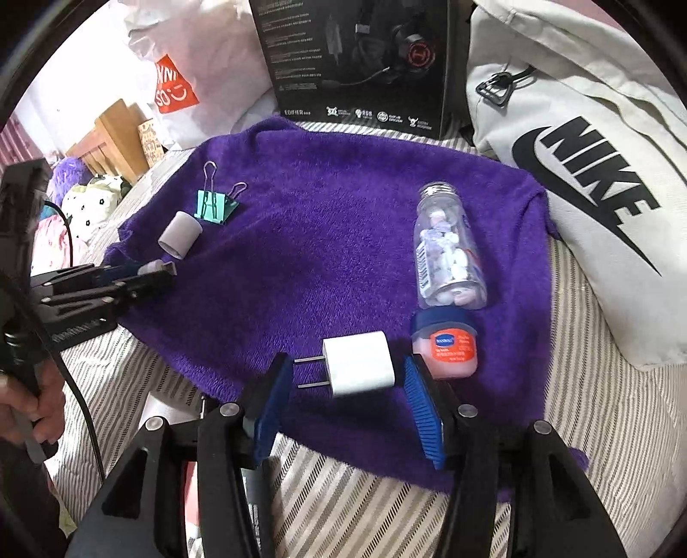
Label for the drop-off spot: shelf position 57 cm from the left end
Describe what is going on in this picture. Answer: A gripper with blue pads is positioned around a white plug adapter on a purple cloth, which lies on a striped cover. A clear bottle, a small blue-lidded tub and green binder clips are also on the cloth, with a black box and bags behind. Another gripper, with a hand near it, is visible on the left.
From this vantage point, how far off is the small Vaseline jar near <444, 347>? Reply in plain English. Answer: Seen from the camera, the small Vaseline jar near <444, 347> lies at a depth of 12.0 cm.
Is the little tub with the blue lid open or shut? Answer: Shut
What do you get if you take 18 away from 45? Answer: Taking 18 away from 45 leaves 27.
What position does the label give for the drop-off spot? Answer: 57 cm from the left end
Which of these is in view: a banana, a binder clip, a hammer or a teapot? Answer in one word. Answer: Clip
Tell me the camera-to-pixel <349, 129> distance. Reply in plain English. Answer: Pixel <349, 129> has a depth from the camera of 26.7 cm.
